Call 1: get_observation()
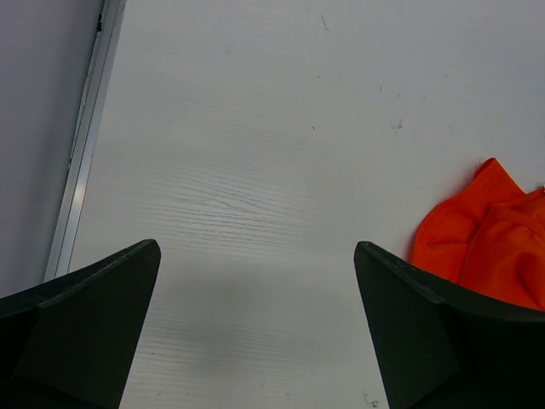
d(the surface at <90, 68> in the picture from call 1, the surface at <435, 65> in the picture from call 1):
35.4 centimeters
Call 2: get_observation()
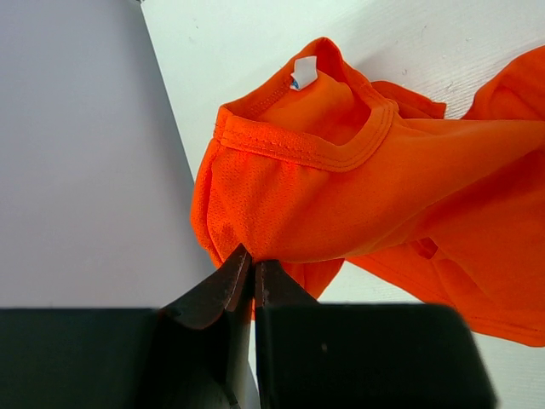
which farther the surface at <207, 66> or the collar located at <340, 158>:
the surface at <207, 66>
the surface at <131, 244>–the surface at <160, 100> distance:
22.2 centimeters
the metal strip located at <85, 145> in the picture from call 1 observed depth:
29.2 centimeters
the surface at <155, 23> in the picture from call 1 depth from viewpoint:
31.1 centimeters
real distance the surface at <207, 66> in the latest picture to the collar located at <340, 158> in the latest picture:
35.0 centimeters
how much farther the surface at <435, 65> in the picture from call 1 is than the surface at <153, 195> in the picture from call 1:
7.0 centimeters
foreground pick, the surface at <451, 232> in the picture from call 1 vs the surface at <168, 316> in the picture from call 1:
the surface at <168, 316> in the picture from call 1
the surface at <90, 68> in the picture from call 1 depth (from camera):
30.0 centimeters
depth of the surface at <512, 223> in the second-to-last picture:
32.0 centimeters
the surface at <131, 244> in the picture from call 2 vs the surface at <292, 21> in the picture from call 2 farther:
the surface at <131, 244> in the picture from call 2
